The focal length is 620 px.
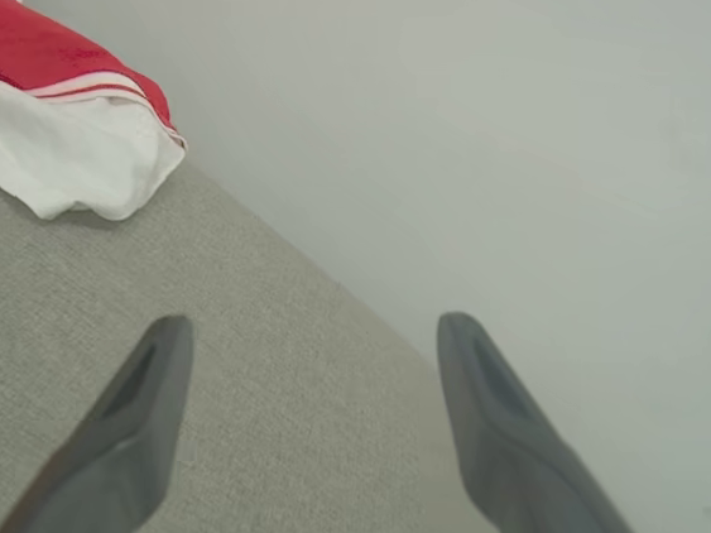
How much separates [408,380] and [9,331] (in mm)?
276

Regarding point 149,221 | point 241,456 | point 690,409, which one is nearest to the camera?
point 241,456

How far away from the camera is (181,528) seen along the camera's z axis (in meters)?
0.230

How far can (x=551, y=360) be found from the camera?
727 mm

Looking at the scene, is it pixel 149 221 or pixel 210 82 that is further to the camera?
pixel 210 82

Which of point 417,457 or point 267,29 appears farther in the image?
point 267,29

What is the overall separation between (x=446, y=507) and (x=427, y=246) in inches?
13.74

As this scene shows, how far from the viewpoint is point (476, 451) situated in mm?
83

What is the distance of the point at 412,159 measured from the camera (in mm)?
628

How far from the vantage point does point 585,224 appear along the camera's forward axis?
64.5 centimetres

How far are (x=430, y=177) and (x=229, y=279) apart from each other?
0.324 m

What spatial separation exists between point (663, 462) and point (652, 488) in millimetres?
45

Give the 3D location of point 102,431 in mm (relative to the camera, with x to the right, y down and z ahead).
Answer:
(-33, 21, 77)

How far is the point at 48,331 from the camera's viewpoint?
24.7 centimetres

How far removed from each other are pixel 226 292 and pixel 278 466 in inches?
4.36

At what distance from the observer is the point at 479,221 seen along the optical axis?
652 millimetres

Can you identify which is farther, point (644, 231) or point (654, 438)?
point (654, 438)

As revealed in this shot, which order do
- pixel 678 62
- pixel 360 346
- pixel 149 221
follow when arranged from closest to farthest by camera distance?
1. pixel 149 221
2. pixel 360 346
3. pixel 678 62

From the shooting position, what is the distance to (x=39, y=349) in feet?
0.784

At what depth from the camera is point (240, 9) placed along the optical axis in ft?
1.883

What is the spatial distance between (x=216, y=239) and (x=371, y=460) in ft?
0.550

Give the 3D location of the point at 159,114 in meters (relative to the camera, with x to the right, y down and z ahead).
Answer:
(-0.121, -0.094, 0.378)

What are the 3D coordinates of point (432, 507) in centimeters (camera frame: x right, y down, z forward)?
(4.4, 14.0, 35.4)
